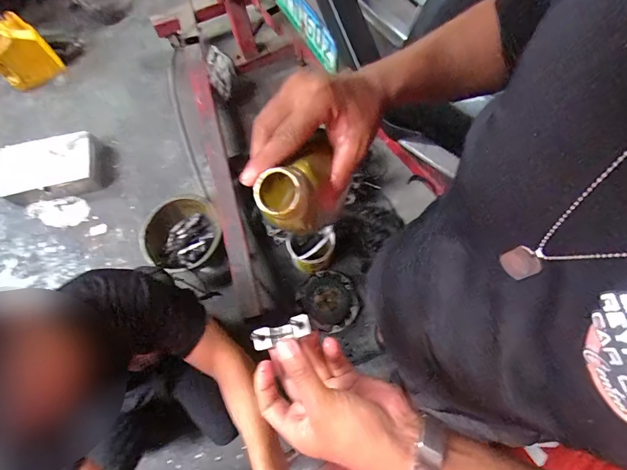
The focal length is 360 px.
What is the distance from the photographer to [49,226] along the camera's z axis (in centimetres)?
162.2

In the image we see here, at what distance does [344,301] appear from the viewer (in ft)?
4.84

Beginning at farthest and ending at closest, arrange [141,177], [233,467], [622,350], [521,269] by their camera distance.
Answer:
1. [141,177]
2. [233,467]
3. [521,269]
4. [622,350]

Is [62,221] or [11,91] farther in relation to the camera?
[11,91]

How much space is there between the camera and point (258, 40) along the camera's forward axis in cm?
168.7

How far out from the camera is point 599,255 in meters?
0.21

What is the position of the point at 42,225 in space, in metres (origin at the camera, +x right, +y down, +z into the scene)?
(-1.228, -0.045, 1.626)

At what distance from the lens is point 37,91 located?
6.343 feet

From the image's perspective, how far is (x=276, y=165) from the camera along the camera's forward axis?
29.0 cm

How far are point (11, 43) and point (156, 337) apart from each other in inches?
69.18

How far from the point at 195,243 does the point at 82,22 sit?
134.4cm

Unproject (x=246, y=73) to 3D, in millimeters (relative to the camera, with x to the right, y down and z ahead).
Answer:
(-302, -729, 1624)

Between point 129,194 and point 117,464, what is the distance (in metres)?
1.12

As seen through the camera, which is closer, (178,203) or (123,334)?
(123,334)

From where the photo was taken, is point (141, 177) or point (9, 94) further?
point (9, 94)

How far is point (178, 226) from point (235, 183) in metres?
0.32

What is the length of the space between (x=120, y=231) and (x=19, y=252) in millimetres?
467

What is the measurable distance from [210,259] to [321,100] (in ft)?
4.35

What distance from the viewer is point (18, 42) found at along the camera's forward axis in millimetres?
1693

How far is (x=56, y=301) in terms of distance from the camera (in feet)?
2.24

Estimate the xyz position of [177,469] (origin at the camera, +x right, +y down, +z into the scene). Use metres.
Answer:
(-0.505, 0.869, 1.336)

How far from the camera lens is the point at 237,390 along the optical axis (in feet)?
2.29

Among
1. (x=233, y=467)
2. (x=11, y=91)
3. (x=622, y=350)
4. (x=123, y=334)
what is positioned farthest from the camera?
(x=11, y=91)
